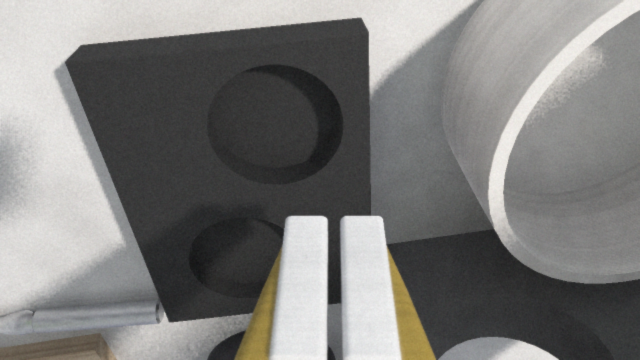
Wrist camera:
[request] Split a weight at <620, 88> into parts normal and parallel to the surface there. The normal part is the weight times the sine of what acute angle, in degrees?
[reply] 90
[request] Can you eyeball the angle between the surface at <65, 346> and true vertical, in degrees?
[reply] 0
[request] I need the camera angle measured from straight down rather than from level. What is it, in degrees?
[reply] 35
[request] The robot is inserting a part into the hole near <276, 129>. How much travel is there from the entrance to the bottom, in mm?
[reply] 10
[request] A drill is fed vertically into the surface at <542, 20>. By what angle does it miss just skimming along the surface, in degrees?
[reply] 1
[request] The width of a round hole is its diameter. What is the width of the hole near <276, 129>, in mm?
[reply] 39
